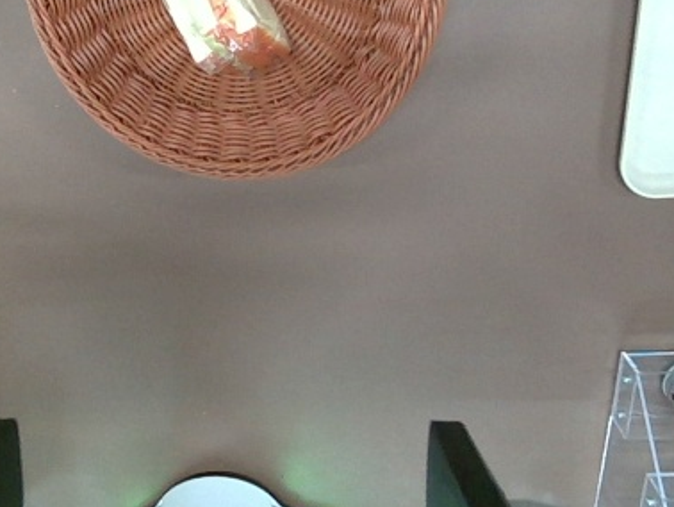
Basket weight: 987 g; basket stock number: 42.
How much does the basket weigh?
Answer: The basket weighs 987 g.
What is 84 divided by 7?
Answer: 84 divided by 7 is 12.
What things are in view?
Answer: Basket, wrapped food-like item, pale tray, clear container, gripper parts
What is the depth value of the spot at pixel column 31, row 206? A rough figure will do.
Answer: 23in
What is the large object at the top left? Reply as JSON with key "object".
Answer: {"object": "round woven basket"}
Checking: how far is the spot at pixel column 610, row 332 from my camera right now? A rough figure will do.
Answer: 26in
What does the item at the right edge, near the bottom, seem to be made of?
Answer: It seems to be made of clear plastic.
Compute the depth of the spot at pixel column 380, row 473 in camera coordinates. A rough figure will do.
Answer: 29in
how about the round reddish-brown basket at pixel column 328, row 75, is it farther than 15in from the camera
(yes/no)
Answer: yes
